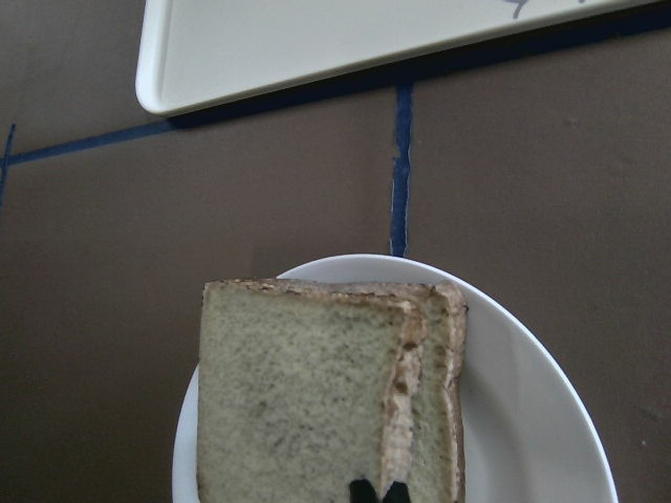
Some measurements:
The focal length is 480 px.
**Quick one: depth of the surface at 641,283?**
7.6 in.

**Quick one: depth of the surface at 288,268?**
11.0 in.

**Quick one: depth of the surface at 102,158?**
15.1 in.

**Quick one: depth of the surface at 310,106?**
11.5 in.

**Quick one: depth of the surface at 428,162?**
9.8 in.

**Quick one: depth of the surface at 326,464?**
6.8 in.

